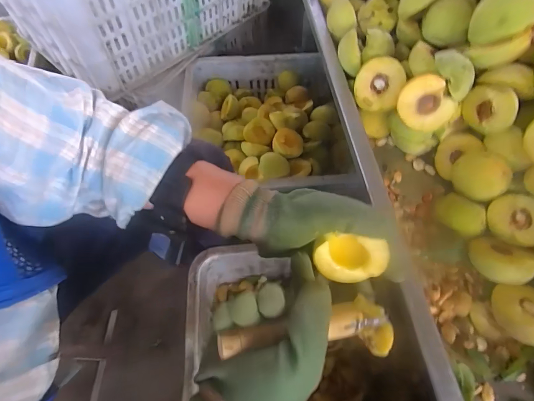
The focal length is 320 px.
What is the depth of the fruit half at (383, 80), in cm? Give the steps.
Opposite edges: (383, 56), (382, 112)
Real size: about 7.2 cm
Apparent size = sqrt((383 - 382)^2 + (112 - 56)^2) = 56 px
Depth = focal length * real size / apparent size = 320 * 7.2 / 56 = 41.1 cm
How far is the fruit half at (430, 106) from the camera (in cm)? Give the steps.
Opposite edges: (396, 103), (458, 103)
Real size: about 7.3 cm
Apparent size = 458 - 396 = 62 px
Depth = focal length * real size / apparent size = 320 * 7.3 / 62 = 37.7 cm
